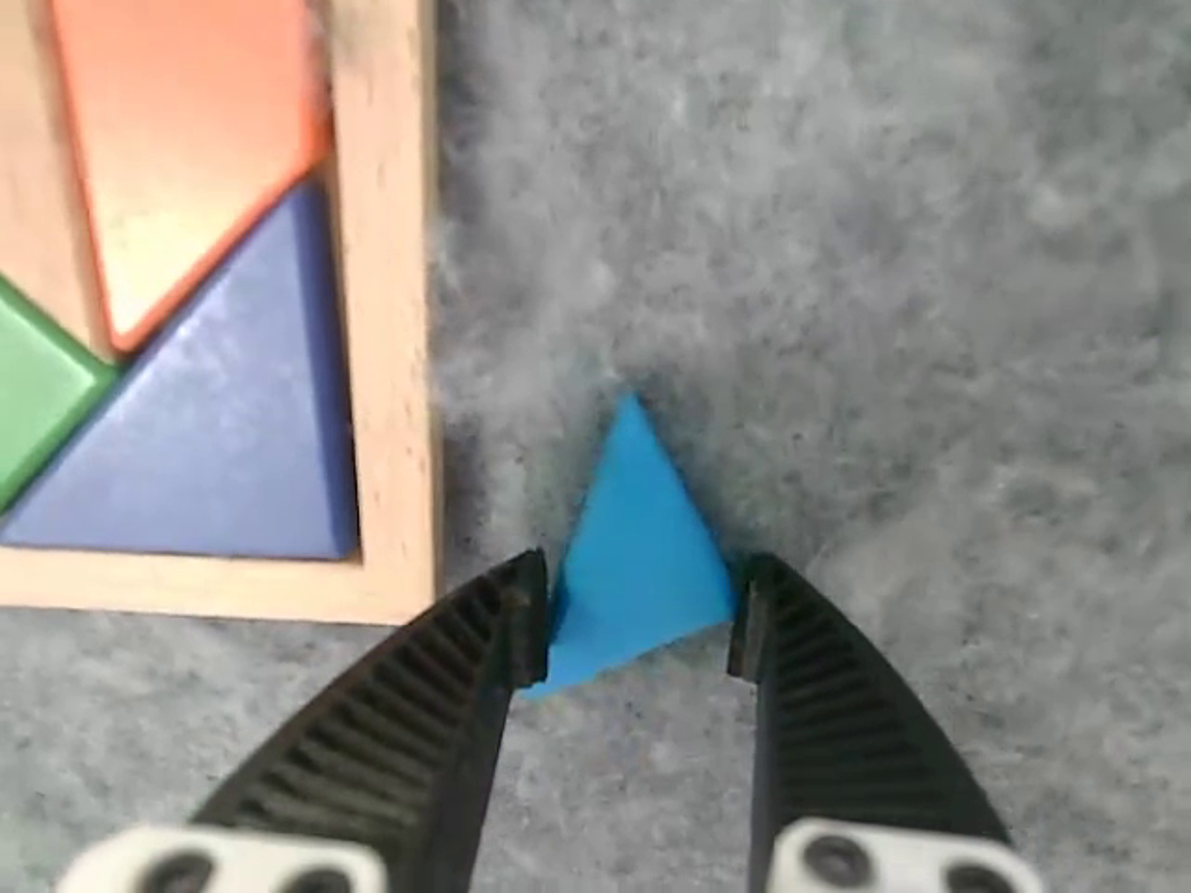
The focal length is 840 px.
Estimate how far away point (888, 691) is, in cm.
9.7
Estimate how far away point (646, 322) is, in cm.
11.3
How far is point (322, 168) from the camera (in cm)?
10.4
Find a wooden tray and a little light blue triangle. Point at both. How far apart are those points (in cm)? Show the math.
Wooden tray: at (388, 279), depth: about 10.8 cm
Little light blue triangle: at (637, 512), depth: about 11.9 cm
Gap in the image plane: about 4.5 cm
Depth gap = 11.9 - 10.8 = 1.1 cm
Distance = sqrt(gap in the image plane^2 + depth gap^2) = sqrt(4.5^2 + 1.1^2) = 4.6 cm
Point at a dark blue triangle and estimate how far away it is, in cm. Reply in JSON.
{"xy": [244, 412], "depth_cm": 11.5}
